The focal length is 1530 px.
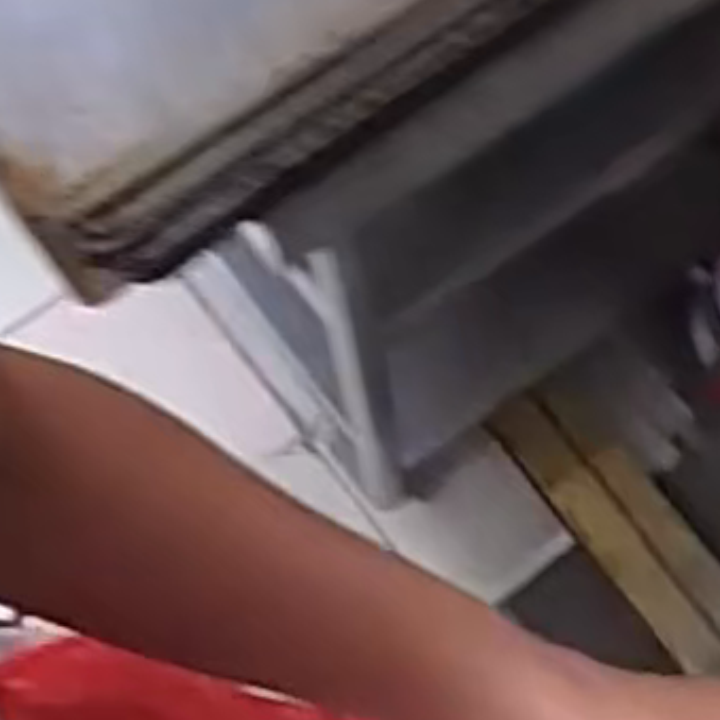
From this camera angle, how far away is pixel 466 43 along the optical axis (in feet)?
2.619

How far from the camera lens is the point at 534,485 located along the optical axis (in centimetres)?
151.6

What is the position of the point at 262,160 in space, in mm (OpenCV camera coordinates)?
(-49, -101, 772)

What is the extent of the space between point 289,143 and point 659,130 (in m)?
0.543

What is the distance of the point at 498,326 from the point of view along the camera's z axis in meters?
1.298

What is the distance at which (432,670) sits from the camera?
495mm

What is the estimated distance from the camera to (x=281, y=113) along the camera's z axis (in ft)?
2.552

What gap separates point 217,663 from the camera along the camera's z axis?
527 mm

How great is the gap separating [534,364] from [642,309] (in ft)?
0.537

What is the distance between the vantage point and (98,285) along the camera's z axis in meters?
0.776

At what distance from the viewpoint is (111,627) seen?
0.530 m

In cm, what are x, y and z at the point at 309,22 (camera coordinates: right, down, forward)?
(-2.7, -17.8, 80.2)

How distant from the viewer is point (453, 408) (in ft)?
4.489

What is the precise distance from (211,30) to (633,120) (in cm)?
52.8

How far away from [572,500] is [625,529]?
59mm

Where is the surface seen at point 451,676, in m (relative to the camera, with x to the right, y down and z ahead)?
(0.029, 0.100, 0.492)
